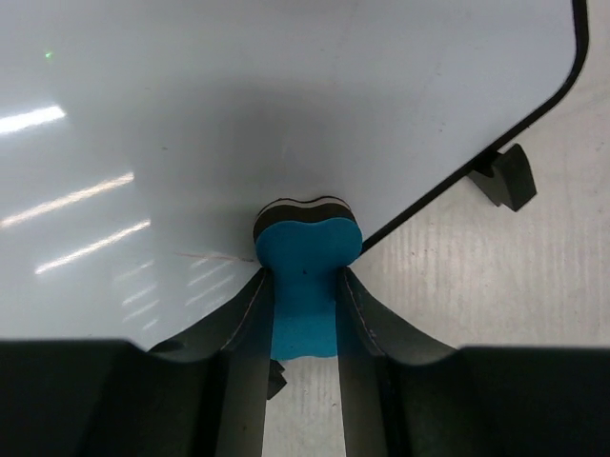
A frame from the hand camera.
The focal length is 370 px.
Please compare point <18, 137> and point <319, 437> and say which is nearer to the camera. Point <18, 137>
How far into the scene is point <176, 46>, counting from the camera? 10.8 centimeters
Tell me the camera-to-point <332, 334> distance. 16.2 centimeters
